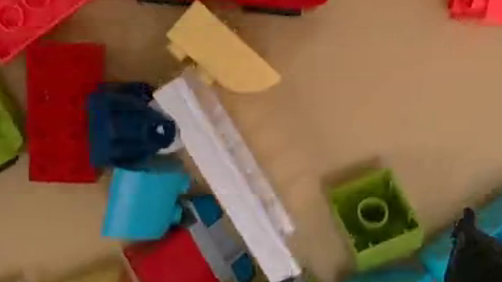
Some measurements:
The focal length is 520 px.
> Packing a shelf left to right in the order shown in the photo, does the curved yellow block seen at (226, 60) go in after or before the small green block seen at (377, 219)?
Before
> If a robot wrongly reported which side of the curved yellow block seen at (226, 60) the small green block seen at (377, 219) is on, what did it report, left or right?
Left
